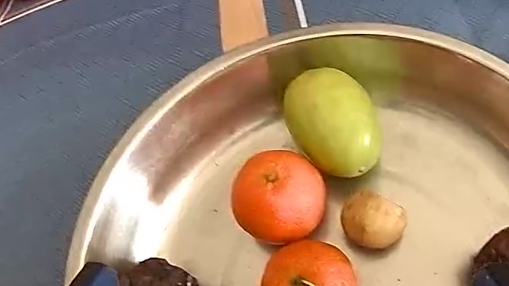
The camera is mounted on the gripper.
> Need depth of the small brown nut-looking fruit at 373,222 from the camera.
0.175 metres
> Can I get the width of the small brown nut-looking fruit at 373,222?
0.027 metres
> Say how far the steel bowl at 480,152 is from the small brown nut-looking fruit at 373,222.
0.065 metres
